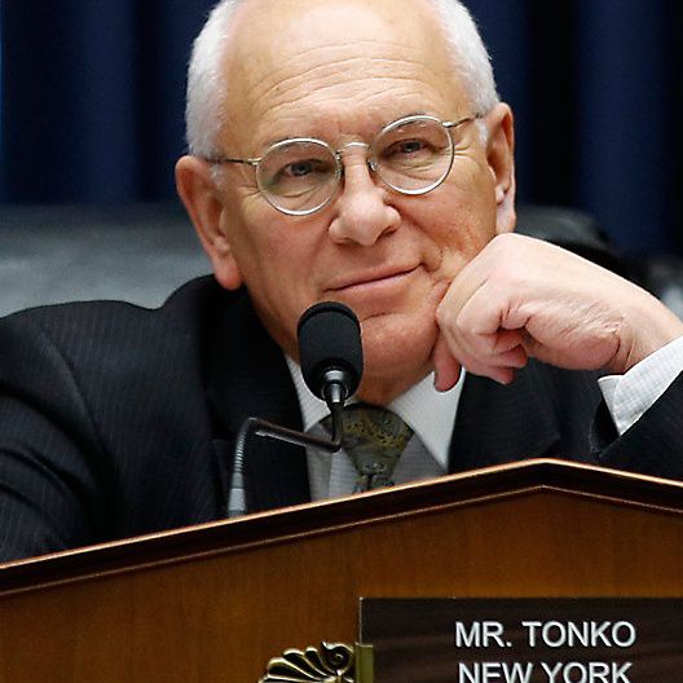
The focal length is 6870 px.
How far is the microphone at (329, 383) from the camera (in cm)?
370.6
